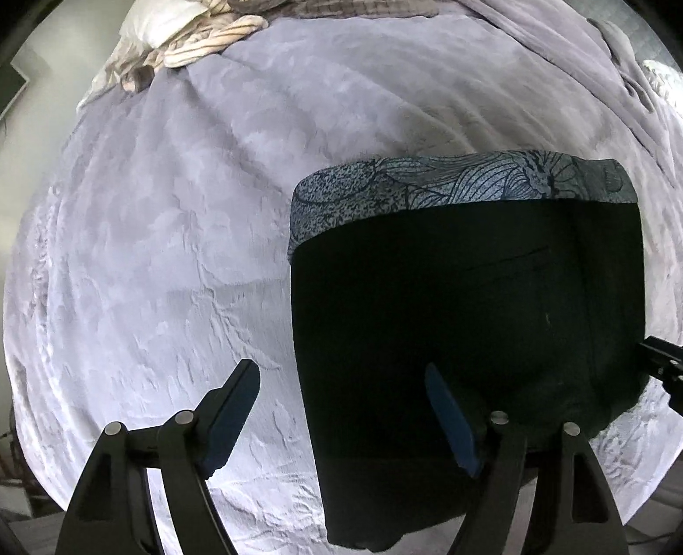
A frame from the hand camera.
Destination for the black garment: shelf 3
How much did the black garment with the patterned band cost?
The photo doesn't show what the garment cost, so I can't tell.
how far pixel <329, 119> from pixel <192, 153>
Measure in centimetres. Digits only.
13.5
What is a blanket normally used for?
Keeping warm in bed
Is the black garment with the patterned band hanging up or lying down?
It is lying down on the pale blanket.
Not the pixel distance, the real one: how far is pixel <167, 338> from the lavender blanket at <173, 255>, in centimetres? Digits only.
6.7
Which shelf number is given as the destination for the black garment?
The black garment should go on shelf 3.
